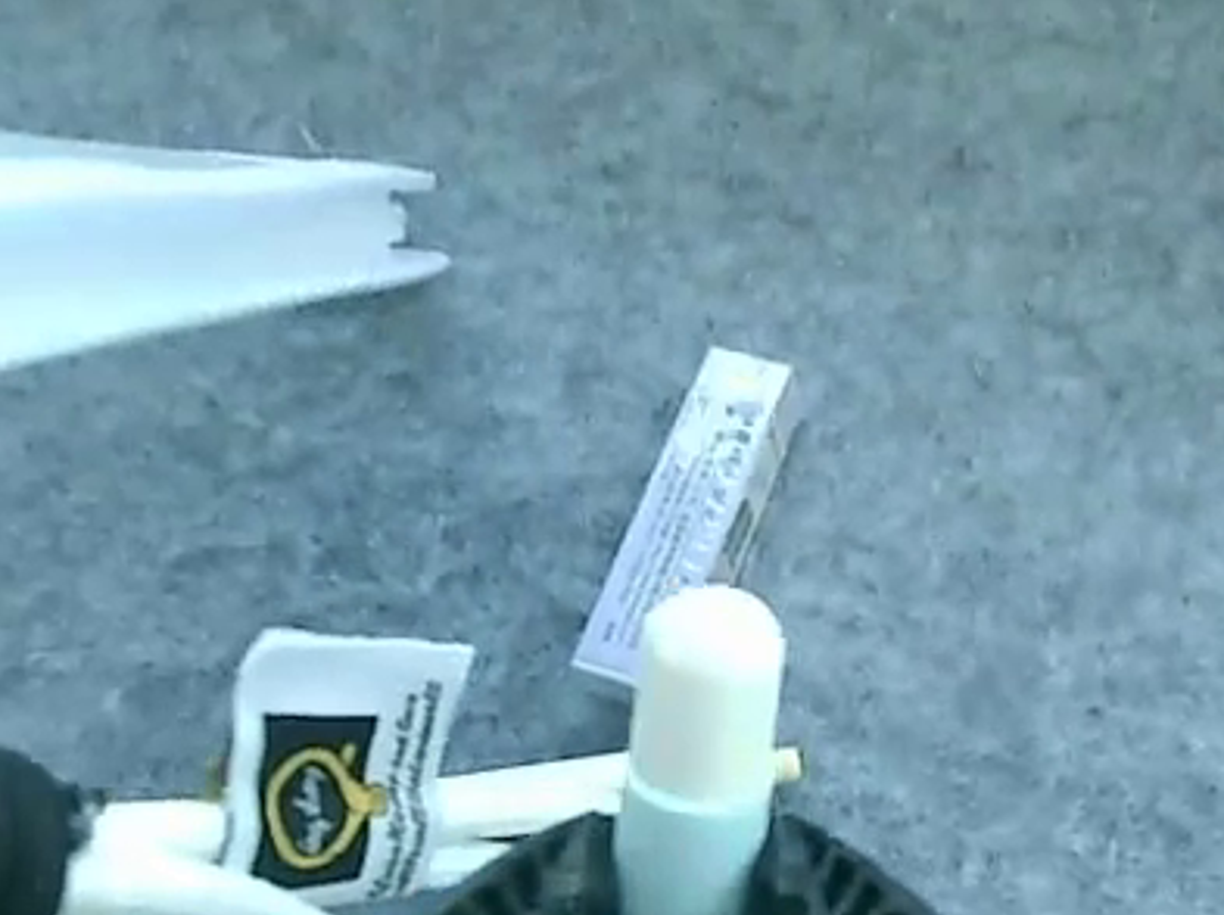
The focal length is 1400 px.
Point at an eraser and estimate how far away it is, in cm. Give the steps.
Pixel: (711, 487)
Endpoints: (624, 689), (768, 362)
Span in pixels = sqrt((768 - 624)^2 + (689 - 362)^2) = 357 px
Actual span ≈ 6.0 cm
Depth = focal length * actual span / span in pixels = 1400 * 6.0 / 357 = 23.5 cm
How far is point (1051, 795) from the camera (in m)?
0.220
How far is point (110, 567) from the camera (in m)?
0.249
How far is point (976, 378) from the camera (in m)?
0.247
